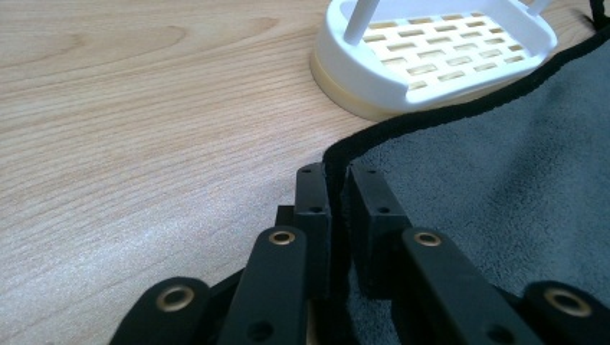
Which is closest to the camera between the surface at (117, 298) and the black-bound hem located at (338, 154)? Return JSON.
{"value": "surface at (117, 298)"}

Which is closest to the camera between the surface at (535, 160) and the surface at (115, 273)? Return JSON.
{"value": "surface at (115, 273)"}

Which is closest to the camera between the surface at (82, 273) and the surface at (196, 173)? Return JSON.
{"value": "surface at (82, 273)"}

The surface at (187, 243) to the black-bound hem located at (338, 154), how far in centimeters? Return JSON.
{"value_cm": 5.9}

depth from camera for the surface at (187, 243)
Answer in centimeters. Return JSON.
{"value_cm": 9.8}

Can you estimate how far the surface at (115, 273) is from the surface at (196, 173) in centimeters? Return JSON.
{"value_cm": 4.0}

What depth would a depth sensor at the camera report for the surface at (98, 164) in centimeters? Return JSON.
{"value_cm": 10.4}

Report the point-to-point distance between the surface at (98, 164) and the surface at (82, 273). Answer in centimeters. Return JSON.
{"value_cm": 3.6}

